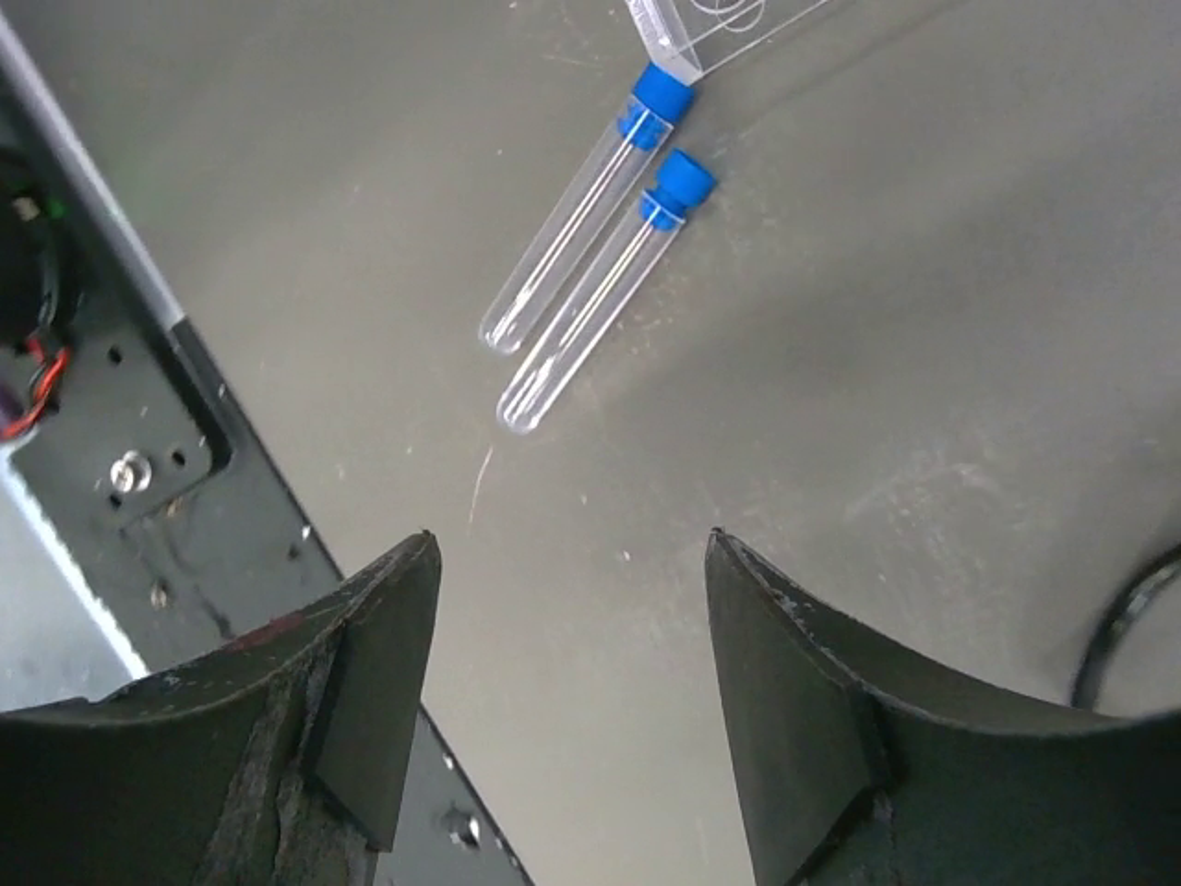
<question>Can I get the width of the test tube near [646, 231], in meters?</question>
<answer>0.013</answer>
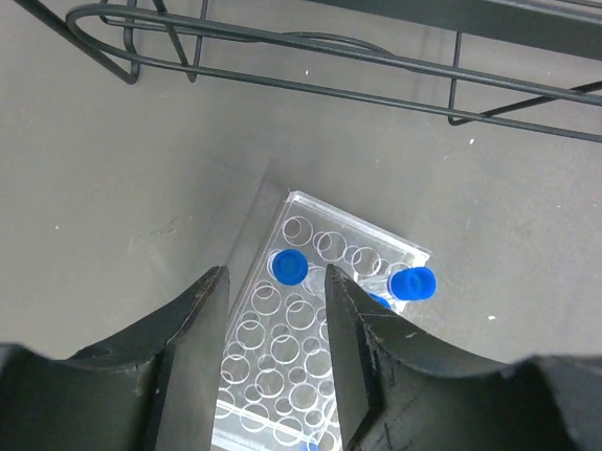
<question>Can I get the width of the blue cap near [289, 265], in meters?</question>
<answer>0.013</answer>
